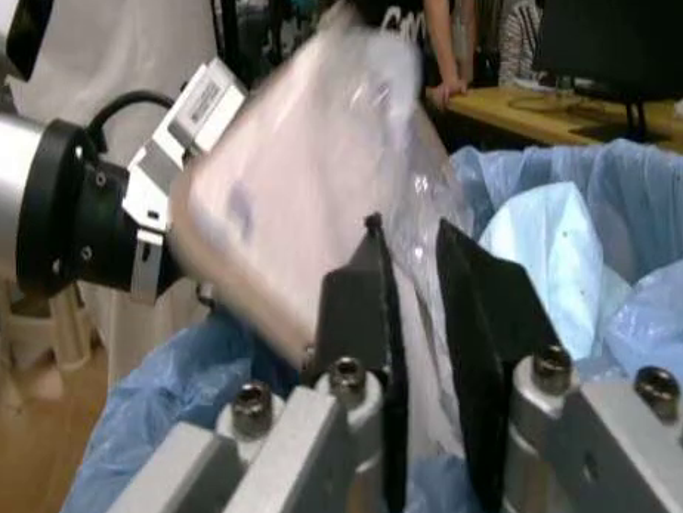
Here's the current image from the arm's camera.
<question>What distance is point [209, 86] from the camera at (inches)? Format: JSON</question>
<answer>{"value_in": 9.5}</answer>
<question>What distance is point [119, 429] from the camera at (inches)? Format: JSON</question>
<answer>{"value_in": 7.6}</answer>
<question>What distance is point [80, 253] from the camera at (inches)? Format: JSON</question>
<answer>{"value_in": 9.7}</answer>
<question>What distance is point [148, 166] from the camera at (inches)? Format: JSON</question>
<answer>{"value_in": 9.5}</answer>
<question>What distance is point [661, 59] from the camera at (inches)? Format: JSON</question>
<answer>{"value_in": 40.8}</answer>
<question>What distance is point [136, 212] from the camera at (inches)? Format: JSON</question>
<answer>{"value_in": 9.4}</answer>
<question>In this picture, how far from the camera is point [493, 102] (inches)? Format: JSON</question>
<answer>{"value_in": 63.5}</answer>
